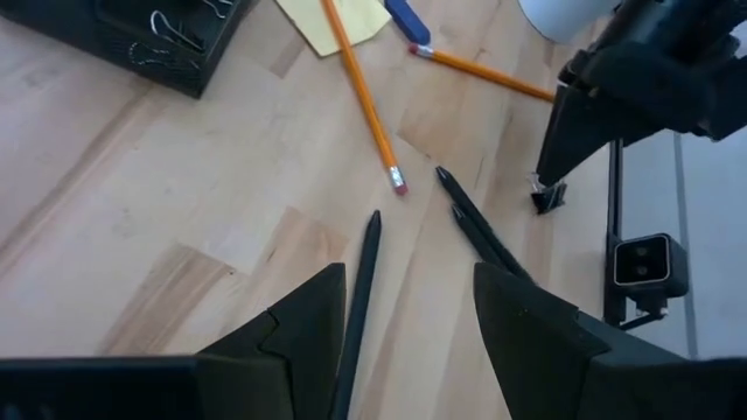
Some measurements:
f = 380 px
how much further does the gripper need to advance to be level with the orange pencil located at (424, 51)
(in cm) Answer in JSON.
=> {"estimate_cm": 25.4}
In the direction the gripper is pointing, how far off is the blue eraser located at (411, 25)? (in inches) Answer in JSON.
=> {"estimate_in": 10.3}
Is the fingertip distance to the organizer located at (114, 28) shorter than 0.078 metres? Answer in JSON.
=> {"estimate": false}
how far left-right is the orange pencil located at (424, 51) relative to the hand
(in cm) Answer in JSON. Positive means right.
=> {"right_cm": 2.9}
